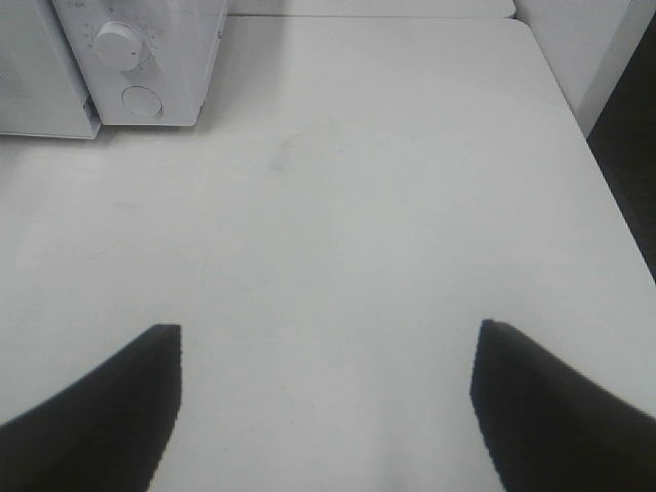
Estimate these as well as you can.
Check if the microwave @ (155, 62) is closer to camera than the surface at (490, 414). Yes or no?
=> no
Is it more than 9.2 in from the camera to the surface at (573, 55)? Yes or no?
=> yes
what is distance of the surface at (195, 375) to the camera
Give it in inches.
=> 14.2 in
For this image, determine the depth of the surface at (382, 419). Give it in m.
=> 0.341 m
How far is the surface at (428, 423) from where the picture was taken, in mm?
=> 340 mm
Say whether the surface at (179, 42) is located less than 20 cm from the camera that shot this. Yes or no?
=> no
